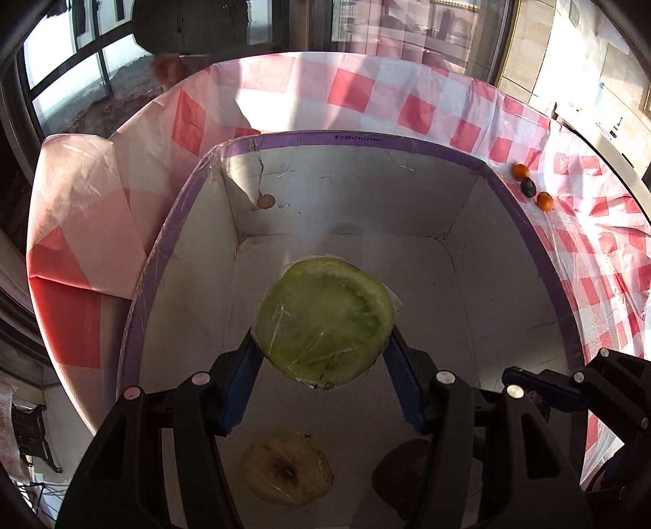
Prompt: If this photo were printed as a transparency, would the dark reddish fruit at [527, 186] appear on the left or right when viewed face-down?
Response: Left

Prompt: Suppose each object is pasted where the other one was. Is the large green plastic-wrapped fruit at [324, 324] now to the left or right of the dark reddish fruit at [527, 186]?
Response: Right

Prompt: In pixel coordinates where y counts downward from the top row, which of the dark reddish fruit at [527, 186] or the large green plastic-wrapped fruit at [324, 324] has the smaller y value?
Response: The dark reddish fruit

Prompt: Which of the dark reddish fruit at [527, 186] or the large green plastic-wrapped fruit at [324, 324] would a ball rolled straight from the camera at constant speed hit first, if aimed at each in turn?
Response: The large green plastic-wrapped fruit

